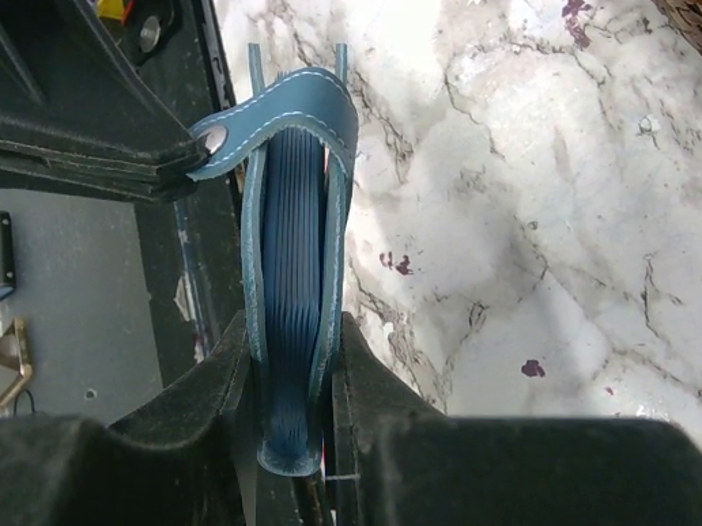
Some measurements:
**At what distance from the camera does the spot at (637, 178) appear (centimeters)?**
Close to 20.5cm.

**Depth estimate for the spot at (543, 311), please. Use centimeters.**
It's about 22.7cm away.

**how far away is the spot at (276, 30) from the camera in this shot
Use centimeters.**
It's about 34.1cm away.

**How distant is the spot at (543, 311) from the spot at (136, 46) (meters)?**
They're about 0.406m apart.

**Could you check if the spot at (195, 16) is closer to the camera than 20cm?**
No

